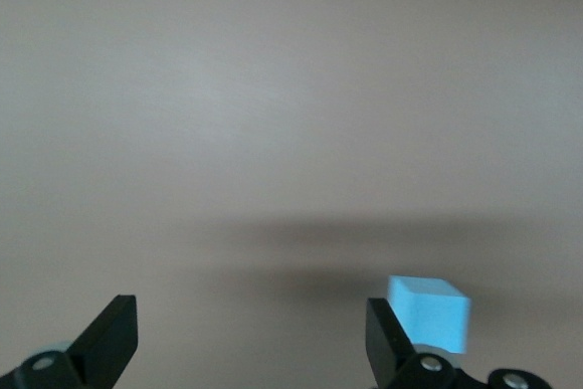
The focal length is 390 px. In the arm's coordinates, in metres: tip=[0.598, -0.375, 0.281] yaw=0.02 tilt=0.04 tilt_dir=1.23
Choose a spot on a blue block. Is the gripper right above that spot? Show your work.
Blue block: pixel (431, 311)
Going straight down, the gripper lands at: (265, 199)
Gap right in the picture ~ 0.164 m
Gap up in the picture ~ -0.104 m
Picture right, in the arm's axes = (cos(yaw), sin(yaw)) = (cos(0.02), sin(0.02)) = (1.000, 0.020)
Picture up, in the arm's axes = (-sin(yaw), cos(yaw)) = (-0.020, 1.000)
Move = gap right * picture right + gap up * picture up = 0.164 * (1.000, 0.020) + (-0.104) * (-0.020, 1.000) = (0.166, -0.101) m
Goal = tip + move = (0.598, -0.375) + (0.166, -0.101) = (0.764, -0.476) m
Distance to move = sqrt(0.166**2 + (-0.101)**2) = 0.194 m
Lined up (within 0.02 m)? 0.194 >= 0.02, so no
